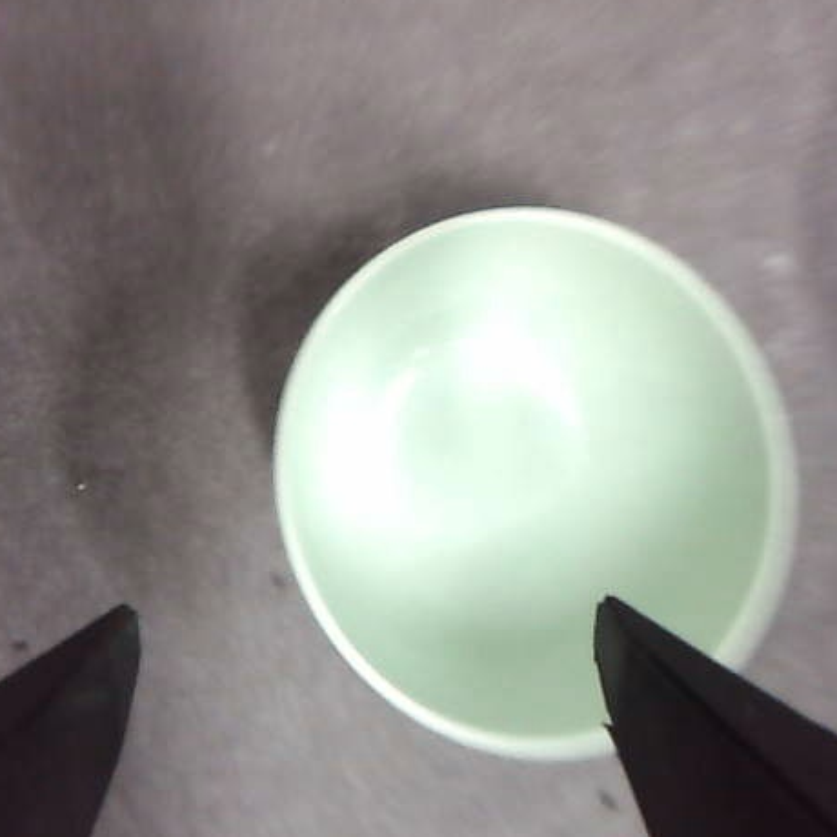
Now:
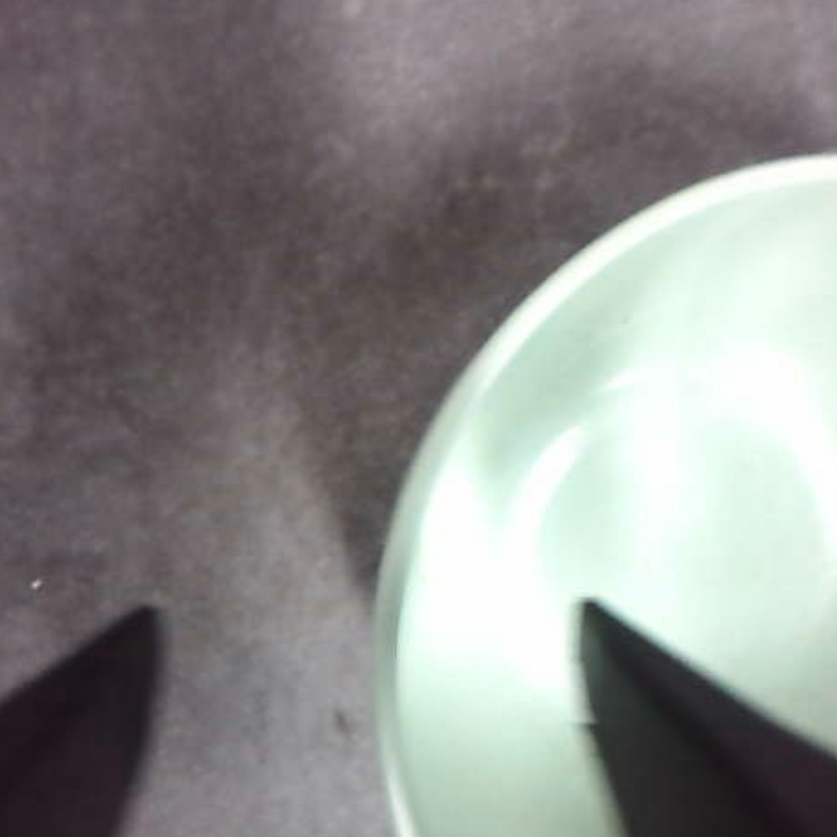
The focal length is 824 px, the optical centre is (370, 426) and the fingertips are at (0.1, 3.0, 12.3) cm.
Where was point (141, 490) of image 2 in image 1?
[146, 428]
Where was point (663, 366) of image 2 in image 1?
[461, 340]
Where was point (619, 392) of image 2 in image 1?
[435, 349]
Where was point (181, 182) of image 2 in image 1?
[170, 246]
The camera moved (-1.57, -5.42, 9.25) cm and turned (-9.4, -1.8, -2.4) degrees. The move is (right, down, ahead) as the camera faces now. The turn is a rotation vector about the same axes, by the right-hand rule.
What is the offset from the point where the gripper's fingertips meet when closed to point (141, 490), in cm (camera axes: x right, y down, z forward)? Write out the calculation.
Match in image 1: (146, 428)
Lens distortion: small
With the camera's turn undone = (146, 428) rotated by (9.4, 1.8, 2.4) degrees = (174, 283)
Disparity in y = 283 - 490 = -207 px
Pixels from centre = 283 - 426 = -143 px
Depth = (focal length × move down - pixels from centre × move ahead) / disparity = (824 × (-5.42) - (-143) × 9.25) / (-207) = (-4466.08 - (-1322.75)) / (-207) = -3143.33 / (-207) = 15.2 cm
Right of the camera = (x - centre x) × depth / focal length = (141 - 370) × 15.2 / 824 = -4.2 cm
Down from the camera = (y - centre y) × depth / focal length = (490 - 426) × 15.2 / 824 = 1.2 cm
From the fingertips = (right, down, depth) - fingertips = (-4.2, 1.2, 15.2) - (0.1, 3.0, 12.3) = (-4.3, -1.8, 2.9) cm
Would the fingertips close on that exact spot? no
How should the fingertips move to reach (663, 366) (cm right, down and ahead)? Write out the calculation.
Match in image 1: (461, 340)
Lens distortion: small
With the camera's turn undone = (461, 340) rotated by (9.4, 1.8, 2.4) degrees = (497, 204)
Disparity in x = 497 - 663 = -166 px
Pixels from centre = 497 - 370 = 127 px
Depth = (focal length × move right - pixels from centre × move ahead) / disparity = (824 × (-1.57) - 127 × 9.25) / (-166) = (-1293.68 - 1174.75) / (-166) = -2468.43 / (-166) = 14.9 cm
Right of the camera = (x - centre x) × depth / focal length = (663 - 370) × 14.9 / 824 = 5.3 cm
Down from the camera = (y - centre y) × depth / focal length = (366 - 426) × 14.9 / 824 = -1.1 cm
From the fingertips = (right, down, depth) - fingertips = (5.3, -1.1, 14.9) - (0.1, 3.0, 12.3) = (5.2, -4.1, 2.6) cm
Would the fingertips close on that exact spot? no
